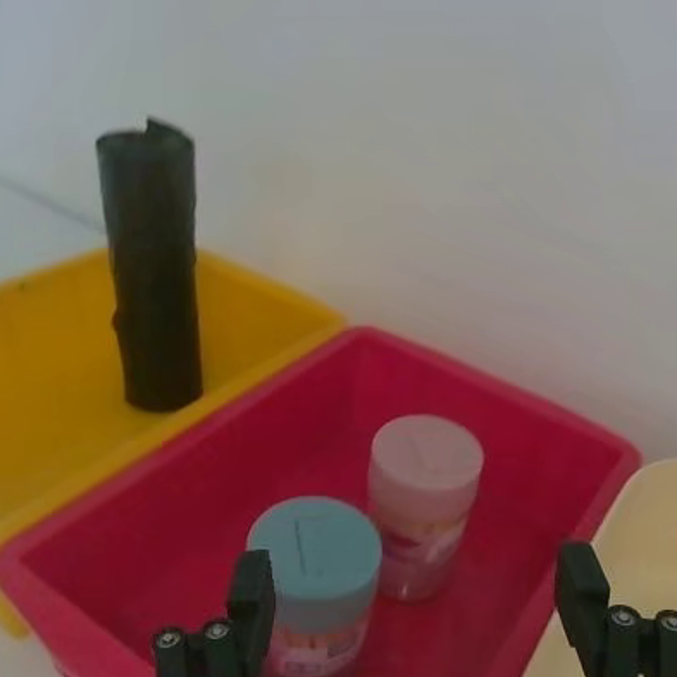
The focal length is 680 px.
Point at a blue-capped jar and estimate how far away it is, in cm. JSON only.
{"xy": [316, 567], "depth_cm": 24.2}
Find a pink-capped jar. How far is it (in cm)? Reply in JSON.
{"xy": [428, 498], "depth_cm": 28.7}
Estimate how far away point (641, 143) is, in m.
0.345
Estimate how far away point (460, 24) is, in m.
0.364
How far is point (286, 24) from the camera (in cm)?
41.9
